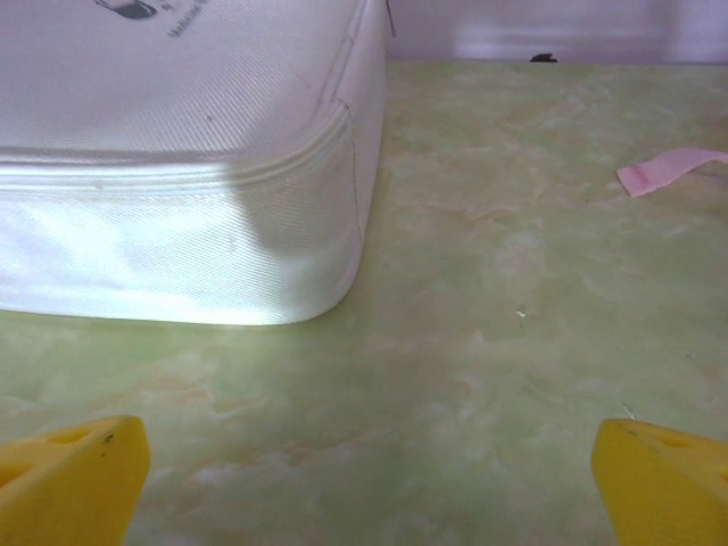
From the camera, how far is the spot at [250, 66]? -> It's about 188mm away.
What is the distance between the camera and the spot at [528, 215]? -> It's about 261mm away.
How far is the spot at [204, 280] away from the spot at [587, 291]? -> About 181mm.
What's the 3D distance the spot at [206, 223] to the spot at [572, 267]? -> Just about 181mm.
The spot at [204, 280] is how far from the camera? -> Somewhere near 183mm.
